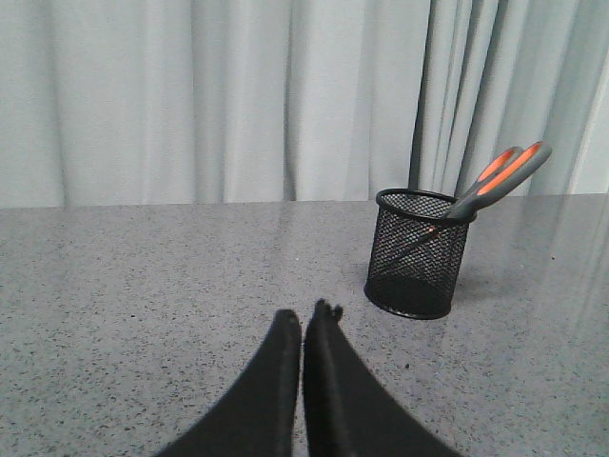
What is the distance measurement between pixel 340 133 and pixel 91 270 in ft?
1.297

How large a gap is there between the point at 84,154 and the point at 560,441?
0.557 m

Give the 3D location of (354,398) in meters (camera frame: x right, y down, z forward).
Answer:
(0.008, 0.030, 0.075)

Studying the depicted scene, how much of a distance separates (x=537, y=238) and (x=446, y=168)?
21.5 cm

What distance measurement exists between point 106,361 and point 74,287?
11.2 cm

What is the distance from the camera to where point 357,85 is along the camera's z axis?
0.670 meters

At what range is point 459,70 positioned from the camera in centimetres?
77.4

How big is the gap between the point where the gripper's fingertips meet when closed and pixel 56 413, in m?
0.229

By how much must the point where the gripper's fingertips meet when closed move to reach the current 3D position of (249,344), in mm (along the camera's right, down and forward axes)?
(-42, 70, 243)

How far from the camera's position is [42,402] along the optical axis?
0.919 feet

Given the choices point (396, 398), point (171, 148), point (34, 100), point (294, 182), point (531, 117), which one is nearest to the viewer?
point (396, 398)

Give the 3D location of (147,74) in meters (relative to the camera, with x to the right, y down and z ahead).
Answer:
(-0.184, -0.157, 0.552)

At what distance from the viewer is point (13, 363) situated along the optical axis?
309mm

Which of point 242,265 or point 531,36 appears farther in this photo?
point 531,36

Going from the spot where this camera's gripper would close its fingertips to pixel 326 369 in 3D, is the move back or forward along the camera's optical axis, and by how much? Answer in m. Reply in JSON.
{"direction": "back", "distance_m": 0.032}

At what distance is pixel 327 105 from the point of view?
0.675 metres

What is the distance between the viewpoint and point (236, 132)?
0.627 m

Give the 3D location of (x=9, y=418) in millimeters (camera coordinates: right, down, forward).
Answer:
(-167, 118, 266)

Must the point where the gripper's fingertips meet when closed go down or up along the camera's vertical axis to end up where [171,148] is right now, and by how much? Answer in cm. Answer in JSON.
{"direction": "up", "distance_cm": 11.1}

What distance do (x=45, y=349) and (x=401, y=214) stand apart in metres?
0.284

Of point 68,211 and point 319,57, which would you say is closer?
point 68,211

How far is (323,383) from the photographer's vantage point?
81mm

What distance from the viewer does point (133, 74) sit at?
55.8cm

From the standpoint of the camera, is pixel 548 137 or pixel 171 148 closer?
pixel 171 148

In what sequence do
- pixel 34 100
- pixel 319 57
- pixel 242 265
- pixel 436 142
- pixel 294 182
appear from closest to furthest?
pixel 242 265 → pixel 34 100 → pixel 319 57 → pixel 294 182 → pixel 436 142

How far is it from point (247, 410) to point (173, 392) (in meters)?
0.257

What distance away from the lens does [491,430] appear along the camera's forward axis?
30.3 cm
